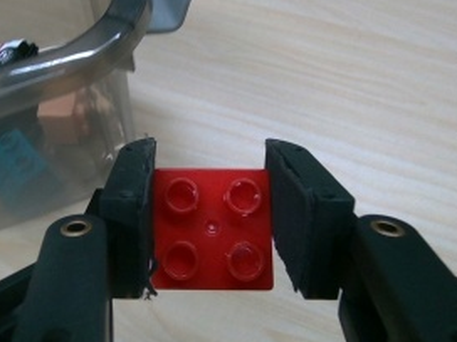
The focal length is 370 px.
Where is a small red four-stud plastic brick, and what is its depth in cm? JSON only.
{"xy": [210, 202], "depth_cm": 9.1}
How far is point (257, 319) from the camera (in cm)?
18.4
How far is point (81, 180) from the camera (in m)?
0.184
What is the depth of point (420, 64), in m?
0.255
